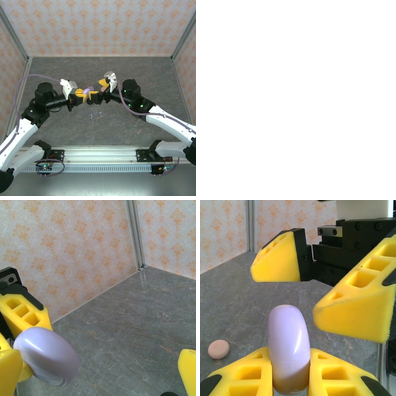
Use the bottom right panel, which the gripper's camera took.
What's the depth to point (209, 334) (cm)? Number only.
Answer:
42.8
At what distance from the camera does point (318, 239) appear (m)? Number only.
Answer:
0.743
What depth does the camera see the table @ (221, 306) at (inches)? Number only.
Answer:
20.4
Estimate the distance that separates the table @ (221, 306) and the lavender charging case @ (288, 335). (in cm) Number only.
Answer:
51.1
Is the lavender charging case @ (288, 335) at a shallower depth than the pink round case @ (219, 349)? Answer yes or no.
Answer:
yes
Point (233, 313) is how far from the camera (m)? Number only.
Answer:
0.499
